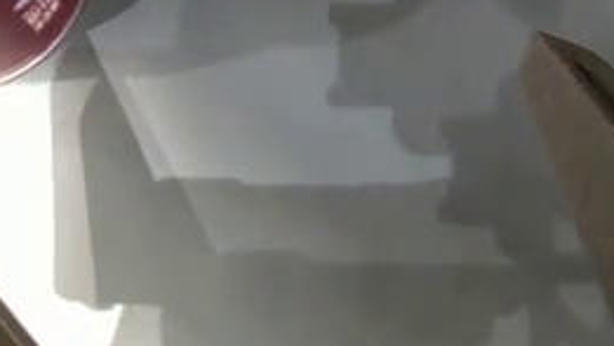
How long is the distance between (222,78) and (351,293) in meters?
0.066

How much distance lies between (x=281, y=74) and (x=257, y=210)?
0.123 ft

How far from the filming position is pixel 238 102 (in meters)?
0.209

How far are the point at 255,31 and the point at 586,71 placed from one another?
11.1cm

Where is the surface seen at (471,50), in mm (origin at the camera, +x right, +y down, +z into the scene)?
(42, -33, 209)

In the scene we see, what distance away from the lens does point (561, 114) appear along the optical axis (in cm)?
11.8

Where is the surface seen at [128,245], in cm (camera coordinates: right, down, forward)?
(-4.8, 2.0, 20.5)

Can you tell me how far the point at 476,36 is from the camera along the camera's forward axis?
0.208m

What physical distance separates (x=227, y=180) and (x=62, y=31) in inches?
2.32

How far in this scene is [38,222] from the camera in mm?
202

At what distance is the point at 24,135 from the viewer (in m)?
0.202

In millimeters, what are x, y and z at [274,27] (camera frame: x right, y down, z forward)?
(-9, -40, 209)

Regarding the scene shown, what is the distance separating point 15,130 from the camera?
0.201 m

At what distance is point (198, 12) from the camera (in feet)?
0.681

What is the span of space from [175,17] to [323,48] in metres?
0.042

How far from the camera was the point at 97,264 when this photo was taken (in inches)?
8.04

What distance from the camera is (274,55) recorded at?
21.0 centimetres
